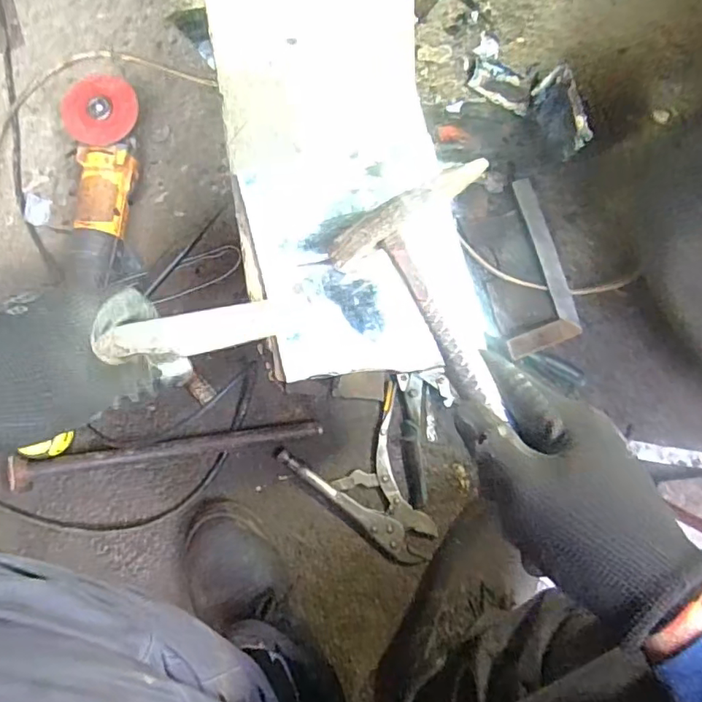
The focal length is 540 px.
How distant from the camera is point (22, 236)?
705 mm

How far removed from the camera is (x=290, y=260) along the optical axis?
41.3cm

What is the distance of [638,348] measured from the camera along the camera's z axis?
0.73 metres

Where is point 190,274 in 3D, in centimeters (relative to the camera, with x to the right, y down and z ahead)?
(-20.7, -9.8, 69.4)

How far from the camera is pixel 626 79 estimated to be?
2.403 feet

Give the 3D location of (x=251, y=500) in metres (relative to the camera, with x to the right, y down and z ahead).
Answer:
(-0.125, 0.187, 0.672)

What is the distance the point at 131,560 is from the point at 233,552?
151 millimetres

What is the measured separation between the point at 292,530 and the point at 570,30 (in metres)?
0.77

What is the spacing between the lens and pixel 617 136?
2.468 feet

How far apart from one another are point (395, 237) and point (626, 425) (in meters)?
0.51

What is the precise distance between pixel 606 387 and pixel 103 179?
682 millimetres

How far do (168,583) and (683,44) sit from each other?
0.99 metres

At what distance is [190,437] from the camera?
0.67 m

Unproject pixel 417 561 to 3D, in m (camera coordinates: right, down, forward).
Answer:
(0.082, 0.259, 0.669)

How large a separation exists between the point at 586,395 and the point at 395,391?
9.85 inches

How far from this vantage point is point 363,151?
429 millimetres

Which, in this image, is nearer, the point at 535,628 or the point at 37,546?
the point at 535,628

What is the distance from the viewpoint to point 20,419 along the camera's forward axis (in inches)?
10.99

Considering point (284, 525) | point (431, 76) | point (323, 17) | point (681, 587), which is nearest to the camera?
point (681, 587)

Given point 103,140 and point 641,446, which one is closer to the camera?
point 103,140

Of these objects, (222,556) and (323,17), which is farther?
(222,556)

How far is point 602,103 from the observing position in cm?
74.8

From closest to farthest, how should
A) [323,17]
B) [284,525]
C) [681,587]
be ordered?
1. [681,587]
2. [323,17]
3. [284,525]
